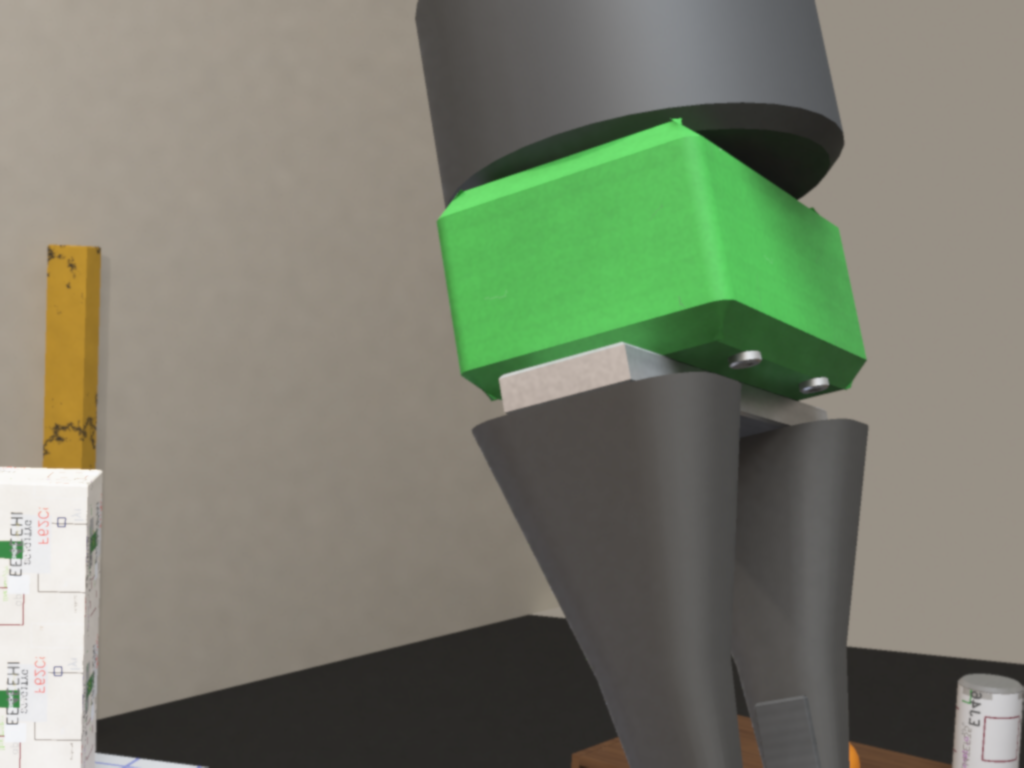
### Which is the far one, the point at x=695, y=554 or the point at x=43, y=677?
point at x=43, y=677

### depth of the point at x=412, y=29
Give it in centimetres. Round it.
472

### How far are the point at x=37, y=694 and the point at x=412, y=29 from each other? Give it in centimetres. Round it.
401

